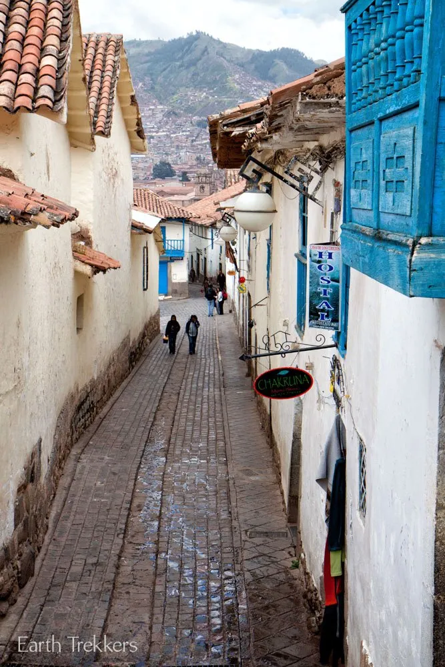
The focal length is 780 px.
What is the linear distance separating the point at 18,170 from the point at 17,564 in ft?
13.2

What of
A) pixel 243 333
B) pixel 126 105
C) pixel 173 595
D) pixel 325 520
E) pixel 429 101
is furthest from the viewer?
pixel 243 333

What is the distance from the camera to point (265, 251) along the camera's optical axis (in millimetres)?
15266

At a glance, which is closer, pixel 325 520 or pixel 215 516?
pixel 325 520

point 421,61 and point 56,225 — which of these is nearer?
point 421,61

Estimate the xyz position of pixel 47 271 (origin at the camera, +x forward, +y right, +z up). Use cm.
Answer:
(993, -221, 78)

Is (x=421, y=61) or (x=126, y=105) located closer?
(x=421, y=61)

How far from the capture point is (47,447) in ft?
32.3

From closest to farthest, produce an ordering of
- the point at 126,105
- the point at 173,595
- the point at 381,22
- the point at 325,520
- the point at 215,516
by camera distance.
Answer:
the point at 381,22 < the point at 325,520 < the point at 173,595 < the point at 215,516 < the point at 126,105

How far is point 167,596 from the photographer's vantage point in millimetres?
8023

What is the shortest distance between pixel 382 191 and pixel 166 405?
12.8 m

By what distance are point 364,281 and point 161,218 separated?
1862 centimetres

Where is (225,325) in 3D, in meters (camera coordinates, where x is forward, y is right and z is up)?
(30.03, 0.10, 0.32)

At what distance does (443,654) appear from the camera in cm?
353

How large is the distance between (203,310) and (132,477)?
80.5 ft

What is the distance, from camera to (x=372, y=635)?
4.95 m

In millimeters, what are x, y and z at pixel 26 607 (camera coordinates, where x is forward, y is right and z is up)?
(7648, -1912, -2676)

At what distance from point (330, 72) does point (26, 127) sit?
13.0 feet

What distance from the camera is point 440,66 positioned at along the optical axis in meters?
2.80

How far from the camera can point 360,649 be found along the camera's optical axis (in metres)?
5.38

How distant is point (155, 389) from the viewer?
17.4 metres

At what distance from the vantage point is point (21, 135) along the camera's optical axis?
26.7 feet

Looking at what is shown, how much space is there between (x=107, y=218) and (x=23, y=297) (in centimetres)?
783
